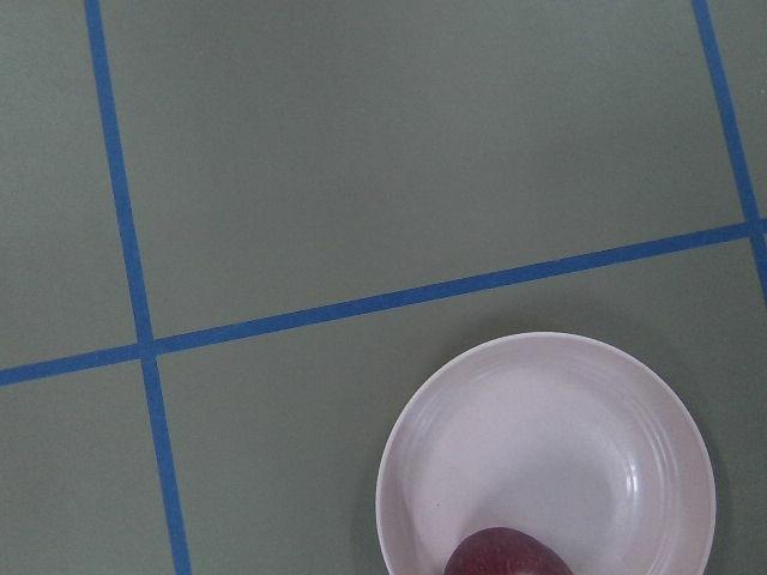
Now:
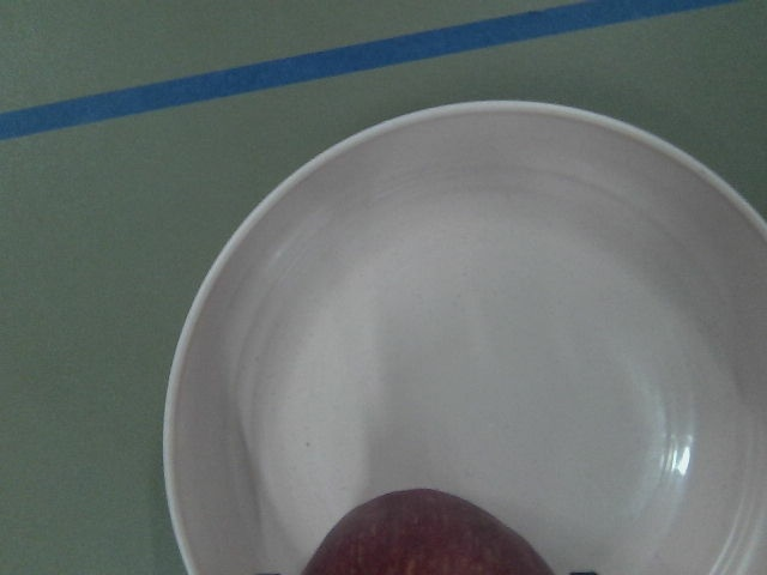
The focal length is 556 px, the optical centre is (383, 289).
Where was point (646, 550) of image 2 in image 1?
[617, 556]
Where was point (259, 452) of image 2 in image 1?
[412, 510]
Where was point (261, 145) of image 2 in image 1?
[404, 337]
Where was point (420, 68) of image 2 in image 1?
[491, 293]
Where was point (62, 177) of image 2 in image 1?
[292, 356]
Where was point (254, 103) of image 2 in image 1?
[399, 313]
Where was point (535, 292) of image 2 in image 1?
[557, 420]
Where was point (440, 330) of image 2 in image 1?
[507, 441]
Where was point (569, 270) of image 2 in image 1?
[575, 408]
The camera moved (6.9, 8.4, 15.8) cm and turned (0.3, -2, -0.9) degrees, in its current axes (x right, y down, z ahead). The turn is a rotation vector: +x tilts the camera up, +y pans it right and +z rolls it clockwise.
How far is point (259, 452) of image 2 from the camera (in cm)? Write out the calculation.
In image 1: (412, 510)
Lens distortion: small
Corrected for the turn = (412, 510) rotated by (-0.3, 2, 0.9) degrees = (428, 514)
Shift in x = 428 - 259 = 169 px
Pixels from centre = 428 - 383 = 45 px
Depth = (focal length · move right - pixels from centre · move ahead) / shift = (556 · 6.9 - 45 · 15.8) / 169 = (3836.4 - 711) / 169 = 3125.4 / 169 = 18.5 cm
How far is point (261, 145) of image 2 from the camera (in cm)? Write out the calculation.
In image 1: (404, 337)
Lens distortion: small
Corrected for the turn = (404, 337) rotated by (-0.3, 2, 0.9) degrees = (423, 341)
Shift in y = 341 - 145 = 196 px
Pixels from centre = 341 - 289 = 52 px
Depth = (focal length · move down - pixels from centre · move ahead) / shift = (556 · 8.4 - 52 · 15.8) / 196 = (4670.4 - 821.6) / 196 = 3848.8 / 196 = 19.6 cm
